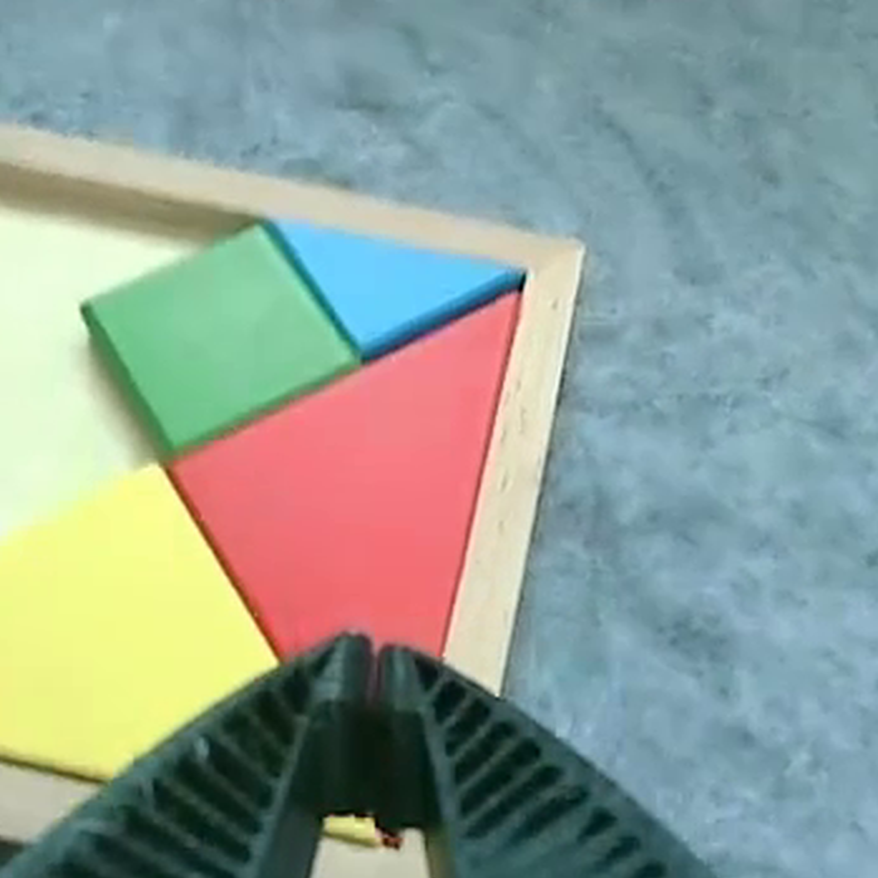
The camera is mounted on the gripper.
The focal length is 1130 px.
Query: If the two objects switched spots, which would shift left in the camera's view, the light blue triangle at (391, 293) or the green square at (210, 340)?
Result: The light blue triangle.
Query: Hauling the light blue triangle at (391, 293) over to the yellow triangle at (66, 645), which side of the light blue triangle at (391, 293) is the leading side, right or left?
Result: Left.
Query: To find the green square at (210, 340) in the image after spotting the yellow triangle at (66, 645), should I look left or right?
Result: Right.
